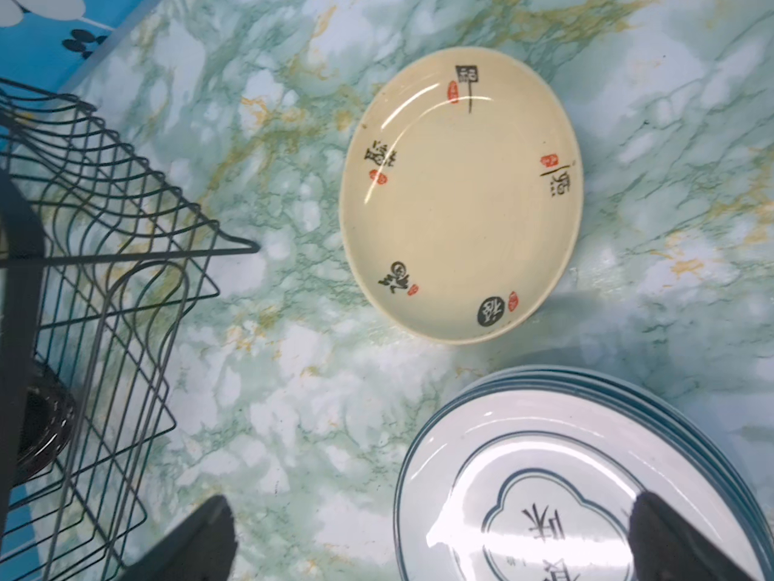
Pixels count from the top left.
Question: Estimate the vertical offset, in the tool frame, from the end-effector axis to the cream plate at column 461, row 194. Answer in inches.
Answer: 0.9 up

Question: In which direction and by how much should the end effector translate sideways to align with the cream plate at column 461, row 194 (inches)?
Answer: 0.9 to the right

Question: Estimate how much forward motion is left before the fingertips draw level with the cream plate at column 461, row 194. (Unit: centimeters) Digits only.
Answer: 17.6

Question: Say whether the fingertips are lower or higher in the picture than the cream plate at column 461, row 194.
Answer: lower

